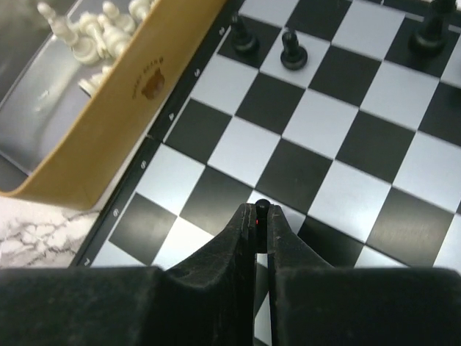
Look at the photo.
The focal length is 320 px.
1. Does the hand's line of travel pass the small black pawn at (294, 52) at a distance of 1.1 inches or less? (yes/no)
no
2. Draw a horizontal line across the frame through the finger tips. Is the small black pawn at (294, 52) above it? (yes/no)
Yes.
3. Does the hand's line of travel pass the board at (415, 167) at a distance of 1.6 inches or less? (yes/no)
no
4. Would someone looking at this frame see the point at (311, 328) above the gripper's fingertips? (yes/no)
No.
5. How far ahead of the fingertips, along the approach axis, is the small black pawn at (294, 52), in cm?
8.1 centimeters in the pointing direction.
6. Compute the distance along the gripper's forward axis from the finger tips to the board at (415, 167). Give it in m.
Around 0.023 meters forward.
